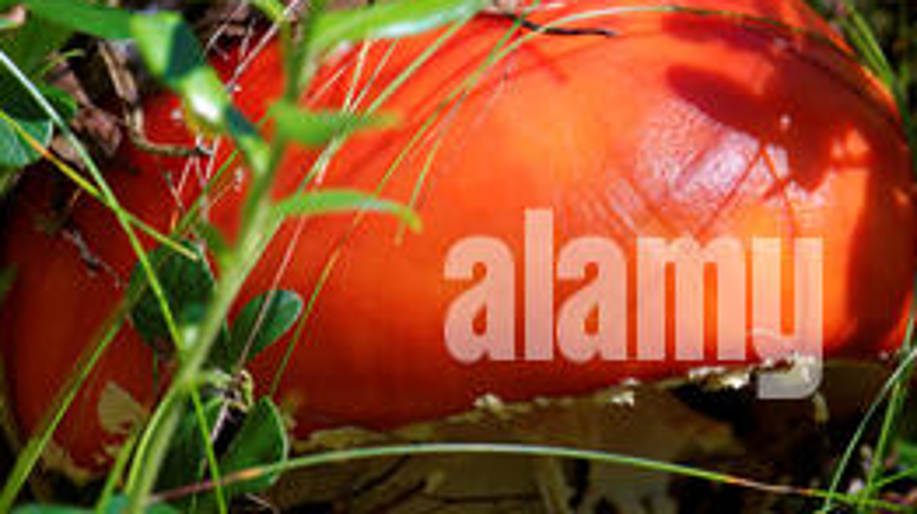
<question>depth of the fly agaric mushroom @ (526, 208)
Give it in centimeters.</question>
<answer>25.7</answer>
